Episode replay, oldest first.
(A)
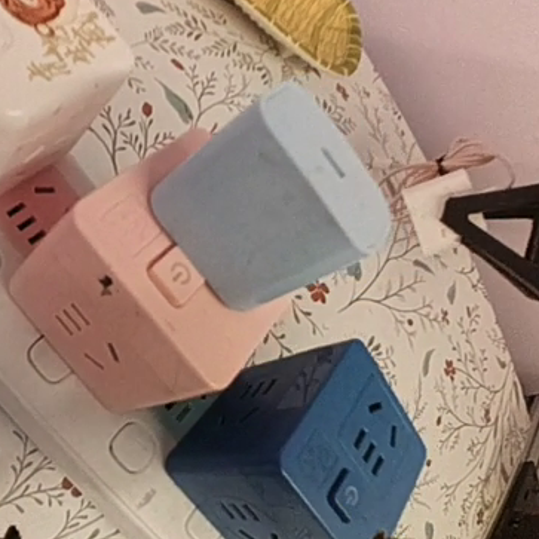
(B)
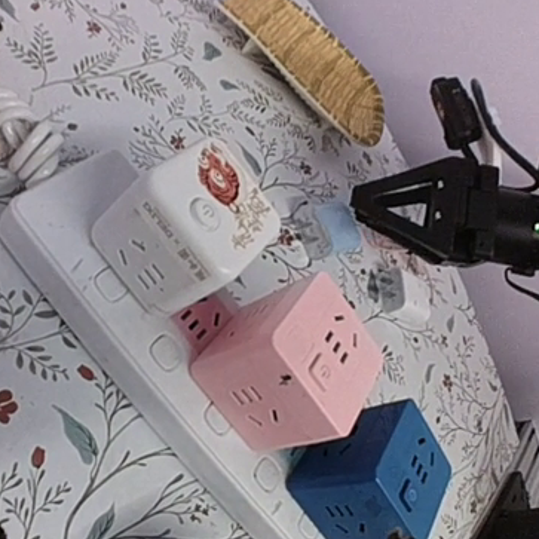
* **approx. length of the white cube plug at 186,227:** 77 mm
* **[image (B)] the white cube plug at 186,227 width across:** 55 mm
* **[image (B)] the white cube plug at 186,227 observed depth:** 195 mm
